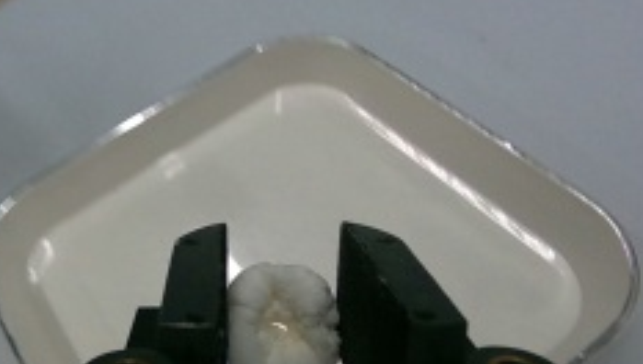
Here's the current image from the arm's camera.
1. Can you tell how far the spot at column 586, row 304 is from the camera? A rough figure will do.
17 centimeters
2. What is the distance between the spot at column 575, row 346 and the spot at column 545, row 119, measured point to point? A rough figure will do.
9 centimeters
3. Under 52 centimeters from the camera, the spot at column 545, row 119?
yes
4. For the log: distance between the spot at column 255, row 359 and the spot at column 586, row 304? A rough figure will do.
11 centimeters
